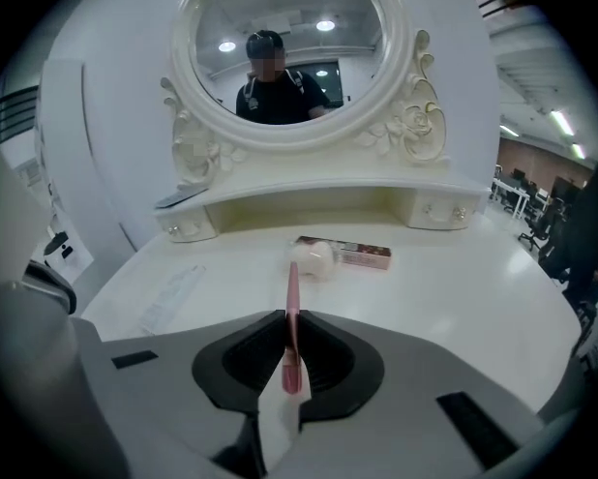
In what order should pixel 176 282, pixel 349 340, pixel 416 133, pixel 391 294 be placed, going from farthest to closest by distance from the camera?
1. pixel 416 133
2. pixel 176 282
3. pixel 391 294
4. pixel 349 340

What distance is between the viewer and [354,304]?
5.43 inches

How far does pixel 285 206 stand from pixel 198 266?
0.22 m

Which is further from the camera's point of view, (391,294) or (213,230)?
(213,230)

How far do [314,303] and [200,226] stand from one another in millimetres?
271

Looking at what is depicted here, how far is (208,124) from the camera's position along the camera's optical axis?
240mm

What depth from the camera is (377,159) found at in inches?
10.38

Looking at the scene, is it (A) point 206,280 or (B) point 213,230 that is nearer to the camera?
(A) point 206,280

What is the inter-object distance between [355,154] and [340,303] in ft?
0.93

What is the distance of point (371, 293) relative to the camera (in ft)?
0.47

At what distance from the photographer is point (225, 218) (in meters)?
0.32

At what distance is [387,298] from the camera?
0.14m

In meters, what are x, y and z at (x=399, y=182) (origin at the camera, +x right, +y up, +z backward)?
(0.145, 0.082, -0.180)

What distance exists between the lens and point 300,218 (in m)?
0.31

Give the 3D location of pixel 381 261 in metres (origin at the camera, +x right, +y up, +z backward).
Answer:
(0.101, -0.027, -0.164)

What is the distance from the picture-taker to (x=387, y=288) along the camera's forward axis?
0.478ft

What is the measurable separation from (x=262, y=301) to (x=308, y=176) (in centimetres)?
20.3

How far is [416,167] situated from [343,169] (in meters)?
0.17

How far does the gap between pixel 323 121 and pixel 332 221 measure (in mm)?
197

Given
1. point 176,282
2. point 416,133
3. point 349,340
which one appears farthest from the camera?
point 416,133

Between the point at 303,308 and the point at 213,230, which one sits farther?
the point at 213,230

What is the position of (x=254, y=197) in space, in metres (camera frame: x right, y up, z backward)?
(-0.106, 0.100, -0.336)

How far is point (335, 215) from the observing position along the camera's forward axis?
0.993 ft
